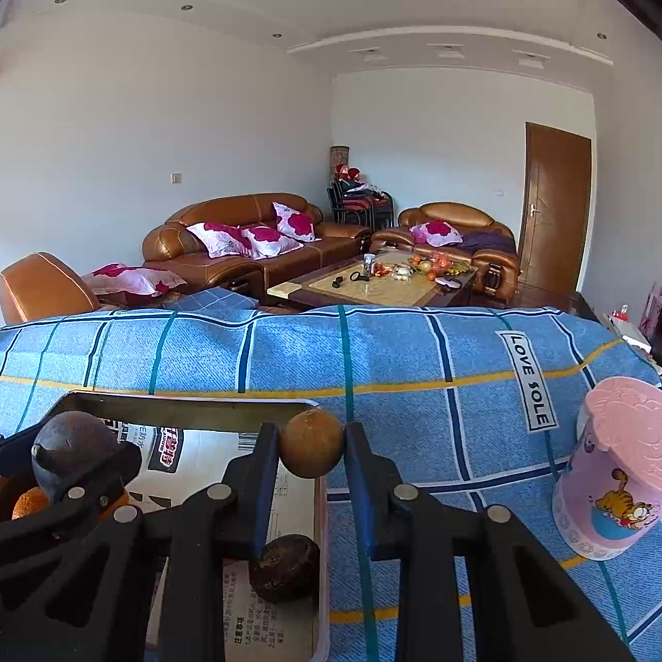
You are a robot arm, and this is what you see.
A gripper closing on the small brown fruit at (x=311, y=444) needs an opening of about 0.027 m.
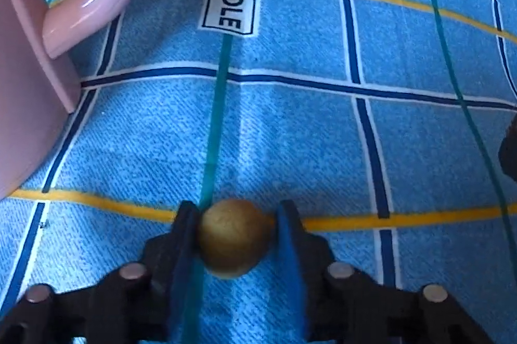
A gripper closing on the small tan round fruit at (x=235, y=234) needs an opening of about 0.025 m.
